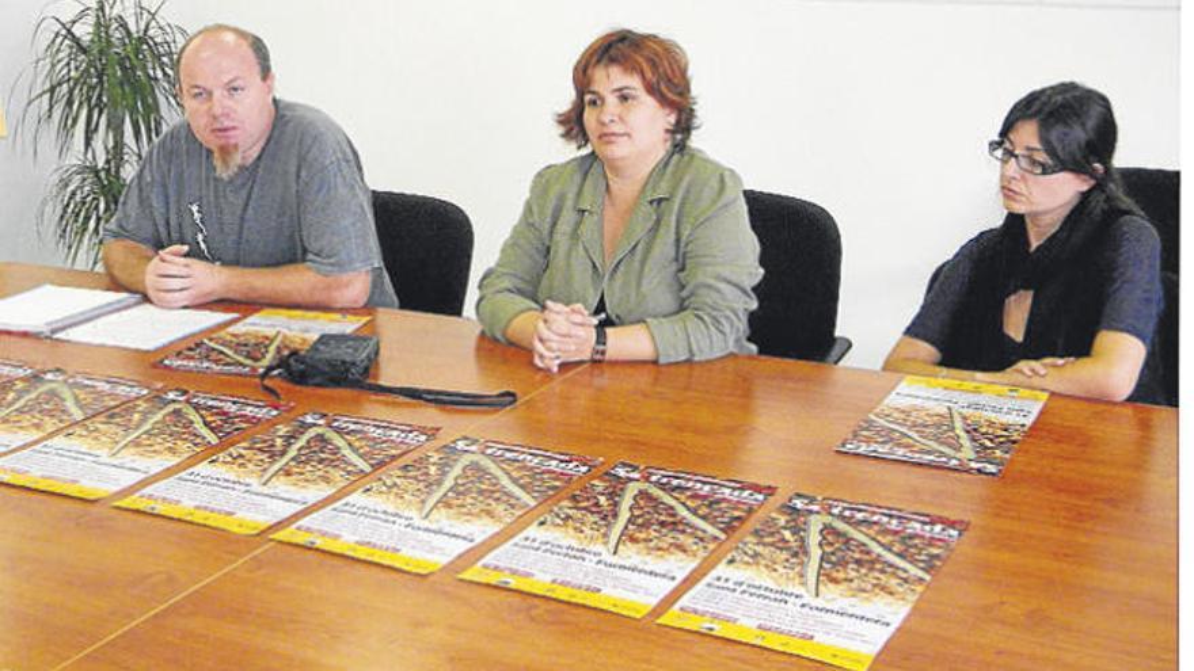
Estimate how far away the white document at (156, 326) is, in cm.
281.2
